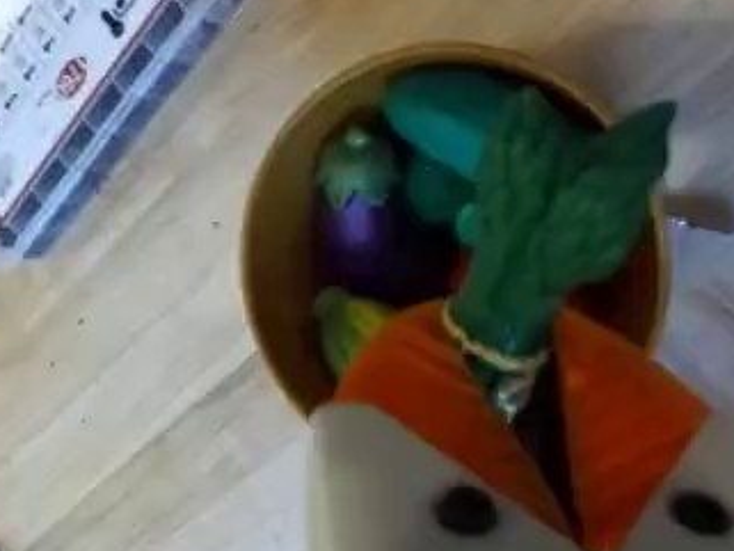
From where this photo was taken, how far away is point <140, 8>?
393 mm.
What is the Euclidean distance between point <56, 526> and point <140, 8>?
286 mm.
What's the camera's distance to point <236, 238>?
411 mm.
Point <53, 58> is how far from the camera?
413 mm.
